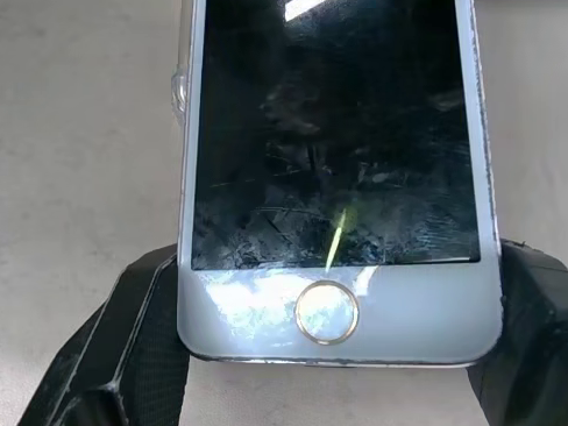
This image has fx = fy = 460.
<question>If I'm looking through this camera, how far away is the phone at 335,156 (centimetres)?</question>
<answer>About 8.2 centimeters</answer>
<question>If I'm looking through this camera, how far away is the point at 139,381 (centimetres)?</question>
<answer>About 6.5 centimeters</answer>
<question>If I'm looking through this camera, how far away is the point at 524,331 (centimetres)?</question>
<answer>About 7.2 centimeters</answer>
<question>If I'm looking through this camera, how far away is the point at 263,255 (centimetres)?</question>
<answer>About 7.9 centimeters</answer>
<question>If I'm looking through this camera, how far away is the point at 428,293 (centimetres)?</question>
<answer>About 7.5 centimeters</answer>
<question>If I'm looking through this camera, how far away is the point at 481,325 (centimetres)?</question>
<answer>About 7.3 centimeters</answer>
